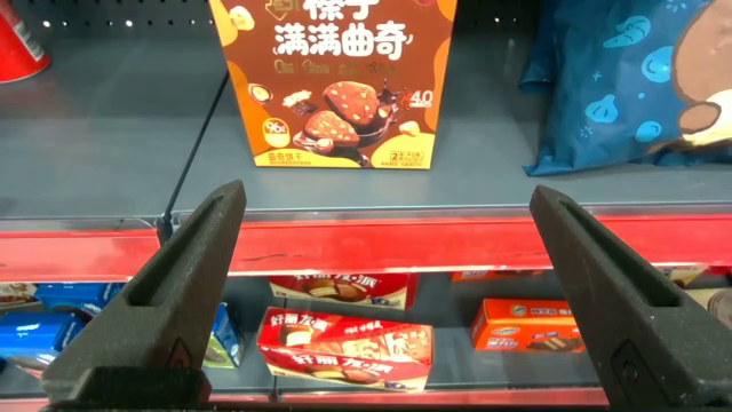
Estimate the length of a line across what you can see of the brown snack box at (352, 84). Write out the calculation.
Physical span ~ 13.0 cm
Edge pixels: (233, 84), (442, 84)
Apparent span = 442 - 233 = 209 px
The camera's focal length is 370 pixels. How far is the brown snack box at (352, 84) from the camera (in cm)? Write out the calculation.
Depth = focal length * physical span / apparent span = 370 * 13.0 / 209 = 23.0 cm
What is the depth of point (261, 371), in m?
0.57
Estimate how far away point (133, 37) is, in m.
0.44
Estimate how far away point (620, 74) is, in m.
0.23
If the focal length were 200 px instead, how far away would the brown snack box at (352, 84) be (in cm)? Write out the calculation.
Depth = focal length * physical span / apparent span = 200 * 13.0 / 209 = 12.4 cm
